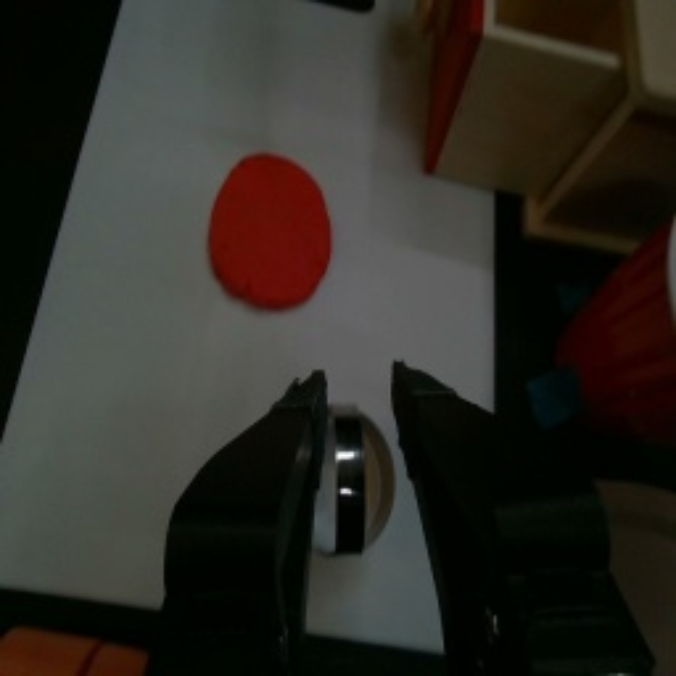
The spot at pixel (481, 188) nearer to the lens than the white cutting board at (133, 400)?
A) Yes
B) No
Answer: B
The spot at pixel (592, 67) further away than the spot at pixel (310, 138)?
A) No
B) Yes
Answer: A
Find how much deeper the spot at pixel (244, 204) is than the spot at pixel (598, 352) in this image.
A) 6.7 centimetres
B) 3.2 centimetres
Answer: B
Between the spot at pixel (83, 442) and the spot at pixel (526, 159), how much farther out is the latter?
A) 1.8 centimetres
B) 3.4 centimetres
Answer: B
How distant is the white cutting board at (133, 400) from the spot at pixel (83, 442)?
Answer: 2.9 centimetres
